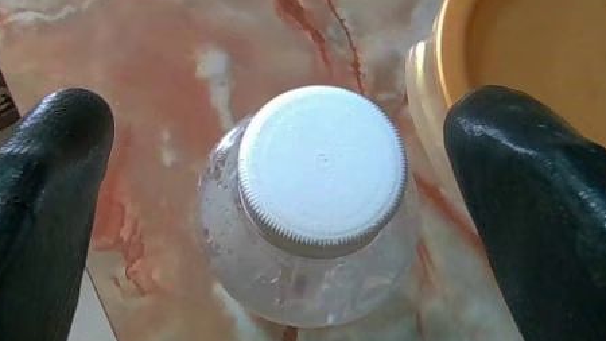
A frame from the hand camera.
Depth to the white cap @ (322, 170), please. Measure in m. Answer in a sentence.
Along the camera's viewing axis, the white cap @ (322, 170) is 0.095m out.
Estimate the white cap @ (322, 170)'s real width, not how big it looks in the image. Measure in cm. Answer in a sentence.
In reality, the white cap @ (322, 170) is 2.9cm wide.
